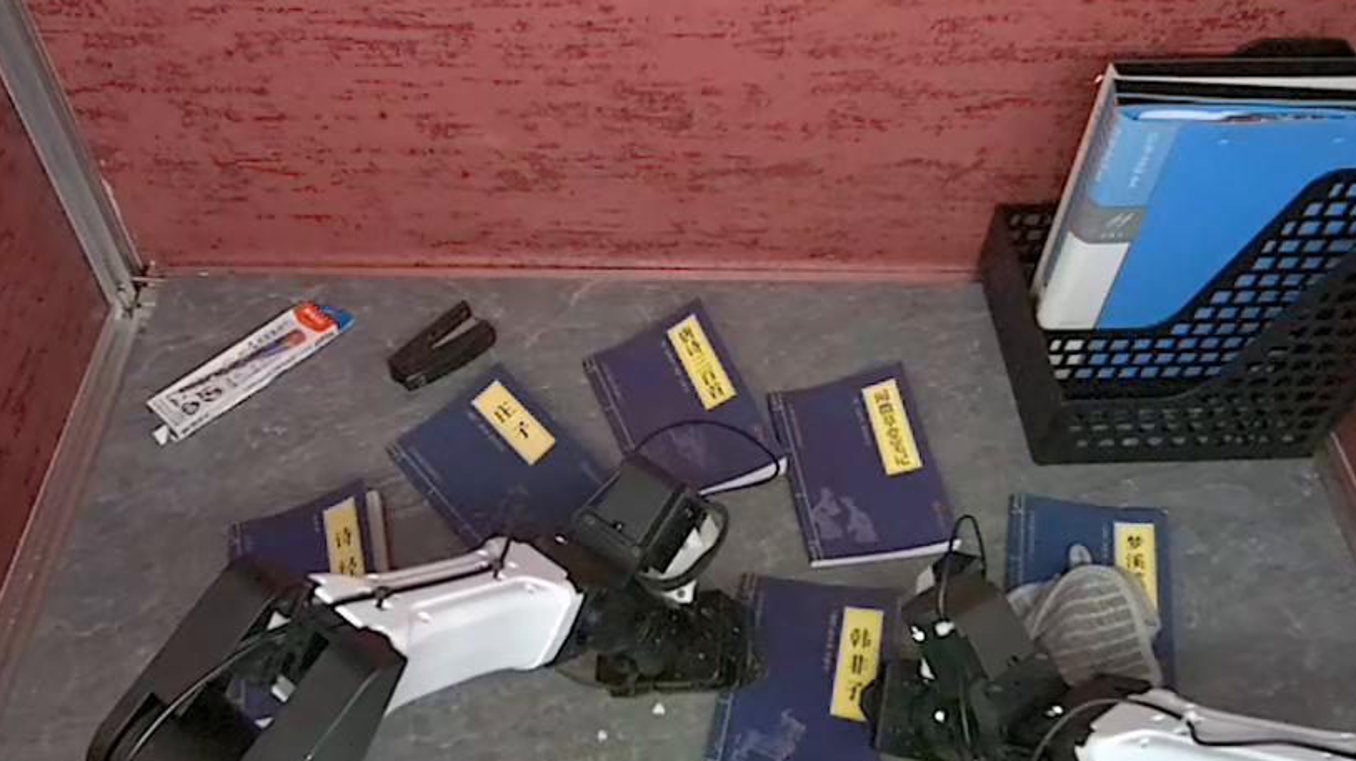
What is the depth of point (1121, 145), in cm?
91.8
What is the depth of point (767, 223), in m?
1.214
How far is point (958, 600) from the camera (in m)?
0.734
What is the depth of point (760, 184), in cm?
117.2
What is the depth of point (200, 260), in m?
1.269
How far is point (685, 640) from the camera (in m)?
0.837
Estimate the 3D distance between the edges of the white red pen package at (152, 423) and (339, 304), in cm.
20.7
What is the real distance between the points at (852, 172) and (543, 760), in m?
0.612
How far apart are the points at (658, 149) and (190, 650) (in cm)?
73.1
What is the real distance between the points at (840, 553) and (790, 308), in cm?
29.7
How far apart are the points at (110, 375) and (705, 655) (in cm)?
69.8
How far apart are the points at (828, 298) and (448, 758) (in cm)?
58.9
